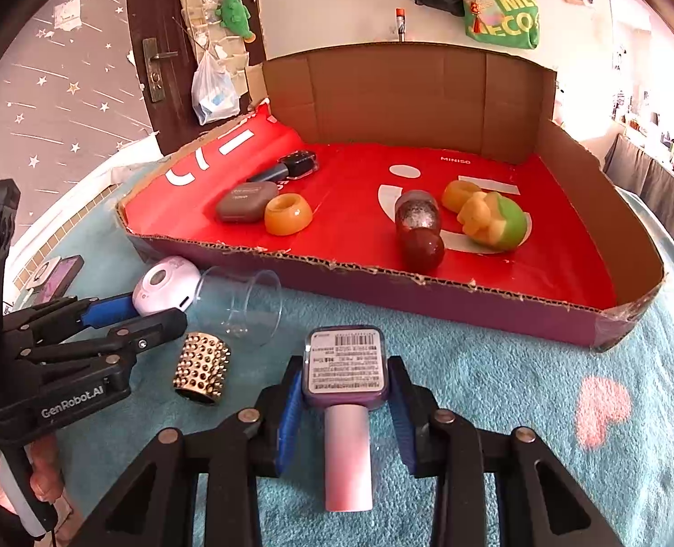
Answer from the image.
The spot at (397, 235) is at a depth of 7 in.
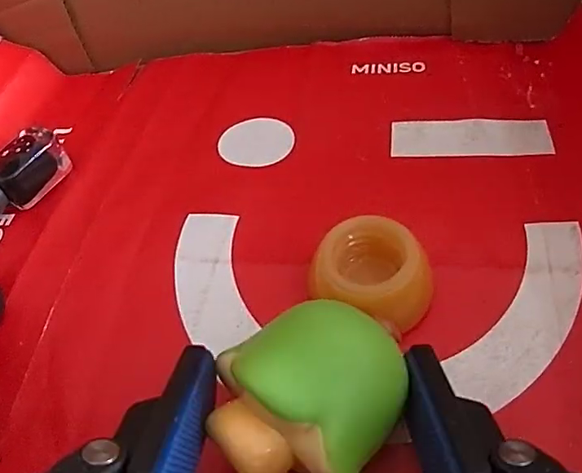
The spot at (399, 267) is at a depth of 5 in.
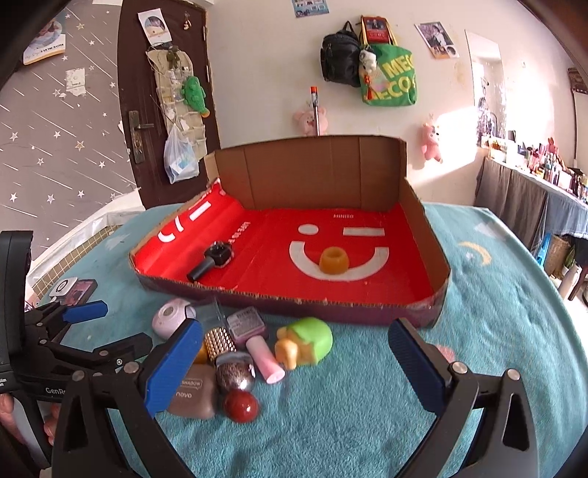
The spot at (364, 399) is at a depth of 6 in.
